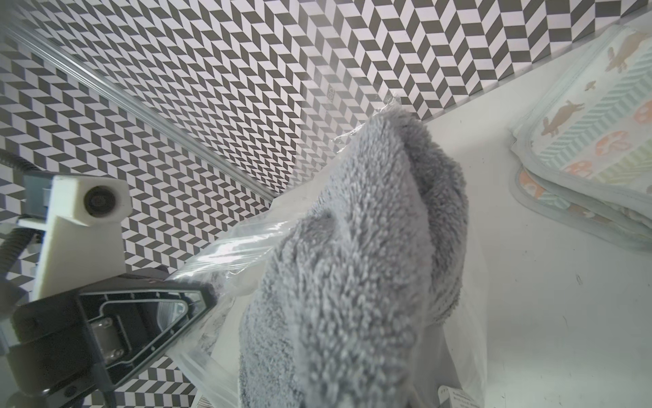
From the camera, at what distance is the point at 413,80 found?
1.402 ft

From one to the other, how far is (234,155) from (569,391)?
80.8 cm

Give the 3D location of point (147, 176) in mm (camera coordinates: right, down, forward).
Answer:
(-511, -78, 649)

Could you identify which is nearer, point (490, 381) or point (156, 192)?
point (490, 381)

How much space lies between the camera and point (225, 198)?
81.2 centimetres

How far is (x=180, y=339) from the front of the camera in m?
0.16

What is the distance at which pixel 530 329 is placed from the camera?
0.707 feet

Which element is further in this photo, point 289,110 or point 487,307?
point 289,110

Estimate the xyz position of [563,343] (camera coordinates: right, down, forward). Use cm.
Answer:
(20.6, 11.2, 19.8)

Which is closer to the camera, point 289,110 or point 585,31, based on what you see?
point 585,31

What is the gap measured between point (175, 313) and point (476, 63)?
1.680ft

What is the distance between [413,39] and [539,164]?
0.853ft

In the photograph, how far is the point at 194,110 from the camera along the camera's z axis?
2.009 ft

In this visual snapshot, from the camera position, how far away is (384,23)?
36.4 cm

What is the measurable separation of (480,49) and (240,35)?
41.2 centimetres

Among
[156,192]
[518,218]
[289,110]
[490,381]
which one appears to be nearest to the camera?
[490,381]

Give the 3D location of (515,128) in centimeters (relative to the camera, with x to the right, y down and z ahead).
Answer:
(26.1, -10.0, 31.6)

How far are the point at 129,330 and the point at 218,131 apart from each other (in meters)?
0.61

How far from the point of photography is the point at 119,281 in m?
0.16

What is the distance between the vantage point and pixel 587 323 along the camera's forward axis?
0.640ft

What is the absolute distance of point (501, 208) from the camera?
0.925 feet

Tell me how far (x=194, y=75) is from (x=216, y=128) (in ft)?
0.51

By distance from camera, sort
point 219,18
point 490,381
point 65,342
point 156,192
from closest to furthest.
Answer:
1. point 65,342
2. point 490,381
3. point 219,18
4. point 156,192
